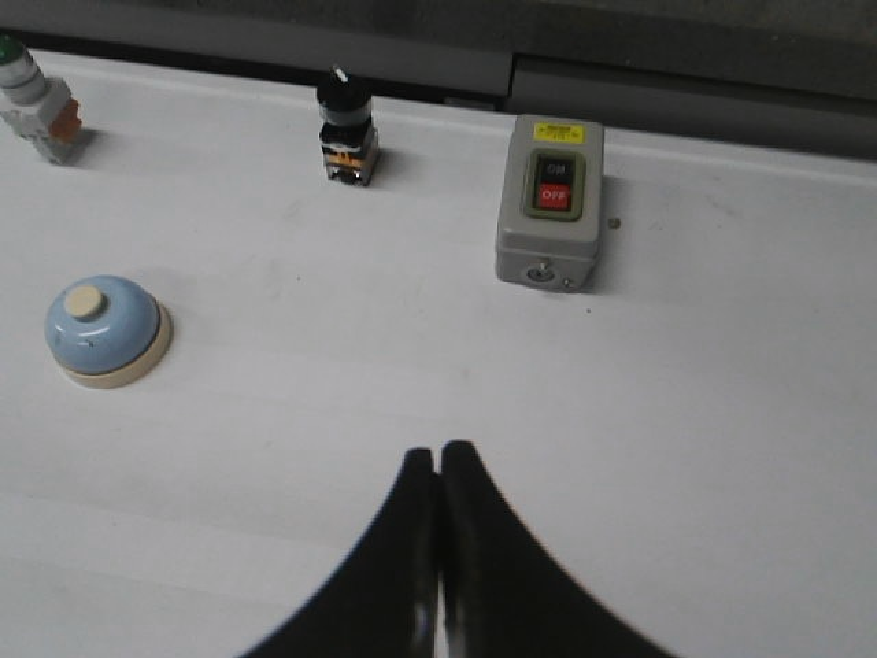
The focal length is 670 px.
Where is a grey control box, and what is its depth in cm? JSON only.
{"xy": [550, 206], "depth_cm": 39.1}
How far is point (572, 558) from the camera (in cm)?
33.4
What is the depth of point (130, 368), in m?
0.375
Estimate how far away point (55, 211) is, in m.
0.451
